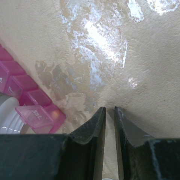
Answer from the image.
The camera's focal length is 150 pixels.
1. Figure out whether the strip @ [10, 80] lies left or right of the hand.
left
2. So how far away from us is the strip @ [10, 80] in this picture, in cm?
about 18.1 centimetres
